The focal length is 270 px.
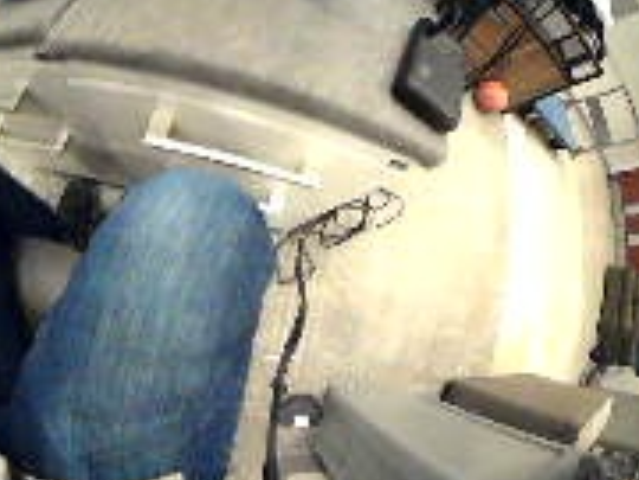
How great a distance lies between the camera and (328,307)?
779 mm

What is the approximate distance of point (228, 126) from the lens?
24.7cm

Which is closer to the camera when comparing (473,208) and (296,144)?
(296,144)

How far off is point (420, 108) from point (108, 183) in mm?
666

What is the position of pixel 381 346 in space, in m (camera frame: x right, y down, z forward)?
(0.207, 0.346, 0.827)

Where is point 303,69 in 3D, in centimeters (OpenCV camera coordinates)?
(-1.1, -13.7, 19.5)

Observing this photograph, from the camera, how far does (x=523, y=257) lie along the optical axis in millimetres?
1283

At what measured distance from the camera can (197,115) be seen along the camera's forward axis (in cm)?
23.1

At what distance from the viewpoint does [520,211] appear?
51.84 inches

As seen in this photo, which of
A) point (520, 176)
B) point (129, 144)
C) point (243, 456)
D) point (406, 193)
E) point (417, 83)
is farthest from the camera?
point (520, 176)

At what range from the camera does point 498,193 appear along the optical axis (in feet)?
4.014

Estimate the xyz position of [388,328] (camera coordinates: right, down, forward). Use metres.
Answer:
(0.233, 0.292, 0.847)

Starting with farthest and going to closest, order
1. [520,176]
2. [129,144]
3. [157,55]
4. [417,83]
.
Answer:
[520,176] → [129,144] → [417,83] → [157,55]

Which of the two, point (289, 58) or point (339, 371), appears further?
point (339, 371)

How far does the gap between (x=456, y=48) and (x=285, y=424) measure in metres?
0.863

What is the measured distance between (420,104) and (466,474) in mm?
523

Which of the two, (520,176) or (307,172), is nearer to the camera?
(307,172)

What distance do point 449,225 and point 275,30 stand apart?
1.004m

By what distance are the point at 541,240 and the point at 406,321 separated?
125.9cm

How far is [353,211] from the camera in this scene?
0.803m

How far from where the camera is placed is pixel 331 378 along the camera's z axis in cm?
74.7

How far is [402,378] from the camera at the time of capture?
2.773ft

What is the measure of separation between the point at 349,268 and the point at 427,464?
0.568m
